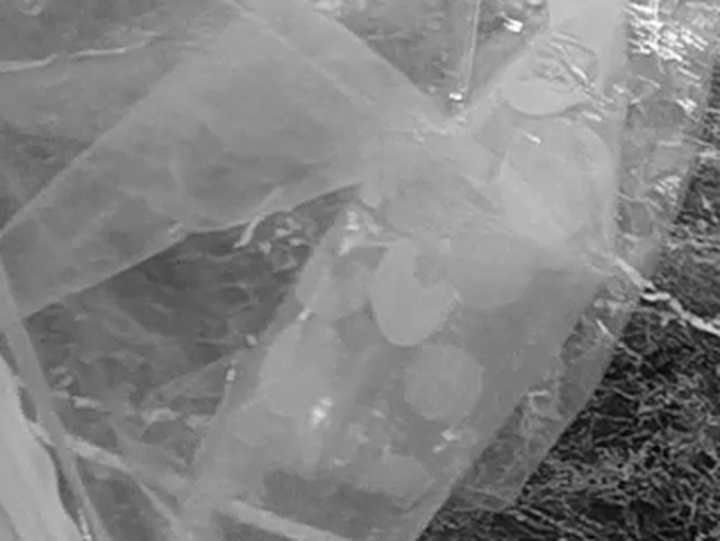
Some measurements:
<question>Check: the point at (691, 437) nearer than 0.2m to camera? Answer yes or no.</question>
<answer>no</answer>
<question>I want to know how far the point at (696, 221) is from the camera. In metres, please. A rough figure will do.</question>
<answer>0.32m</answer>
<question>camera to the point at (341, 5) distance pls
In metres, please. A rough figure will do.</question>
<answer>0.43m</answer>
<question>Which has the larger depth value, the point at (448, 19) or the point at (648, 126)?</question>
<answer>the point at (448, 19)</answer>
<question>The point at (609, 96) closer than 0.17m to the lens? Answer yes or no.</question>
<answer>no</answer>
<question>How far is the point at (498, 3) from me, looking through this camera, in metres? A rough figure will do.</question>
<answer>0.39m</answer>
